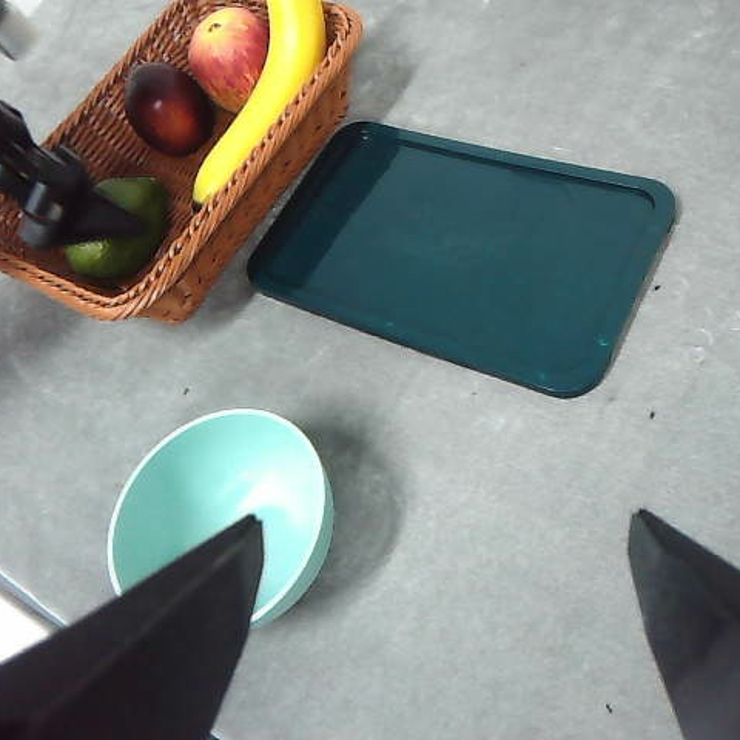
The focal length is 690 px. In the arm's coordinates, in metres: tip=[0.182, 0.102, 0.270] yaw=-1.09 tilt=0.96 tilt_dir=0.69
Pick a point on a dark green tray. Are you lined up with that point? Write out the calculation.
Dark green tray: at (464, 255)
Going straight down, the gripper lands at: (589, 704)
Offset right in the image: about -0.052 m
Offset up in the image: about 0.270 m
Image right, in the arm's axes = (cos(yaw), sin(yaw)) = (cos(-1.09), sin(-1.09)) = (0.462, -0.887)
Image up, in the arm's axes = (-sin(yaw), cos(yaw)) = (0.887, 0.462)
Move = offset right * image right + offset up * image up = -0.052 * (0.462, -0.887) + 0.270 * (0.887, 0.462) = (0.215, 0.171) m
Goal = tip + move = (0.182, 0.102) + (0.215, 0.171) = (0.397, 0.273) m
Length of the move = sqrt(0.215^2 + 0.171^2) = 0.275 m
Lined up (within 0.02 m)? 0.275 >= 0.02, so no
